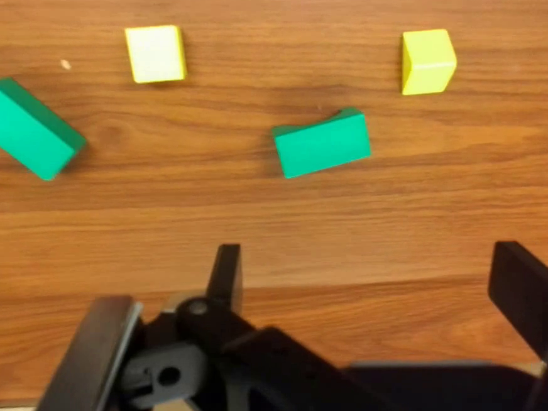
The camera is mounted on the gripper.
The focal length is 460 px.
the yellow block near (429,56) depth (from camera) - 11.5 inches
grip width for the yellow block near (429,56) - 1.3 inches
